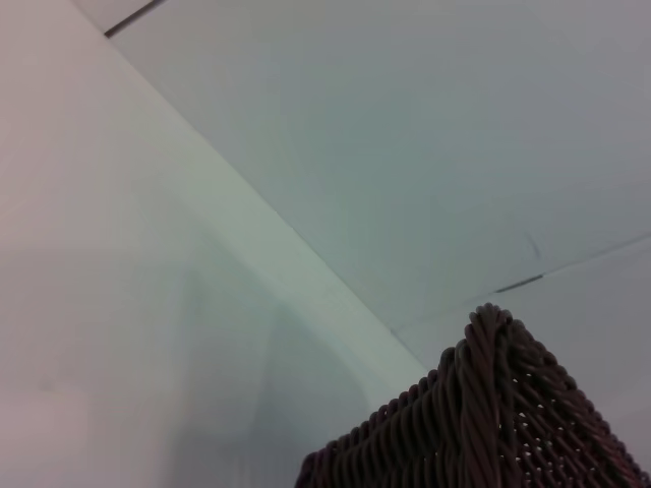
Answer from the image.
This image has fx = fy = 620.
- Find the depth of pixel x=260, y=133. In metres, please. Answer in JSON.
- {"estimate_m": 0.420}
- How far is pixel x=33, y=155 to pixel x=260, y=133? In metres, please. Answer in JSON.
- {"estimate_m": 0.179}
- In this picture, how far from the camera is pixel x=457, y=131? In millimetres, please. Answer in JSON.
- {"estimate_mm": 418}
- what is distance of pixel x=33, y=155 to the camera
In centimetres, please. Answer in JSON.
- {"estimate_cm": 26.6}
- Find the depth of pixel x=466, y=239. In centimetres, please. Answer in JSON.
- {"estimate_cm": 49.5}
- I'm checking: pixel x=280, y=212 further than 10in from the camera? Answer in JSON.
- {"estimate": true}
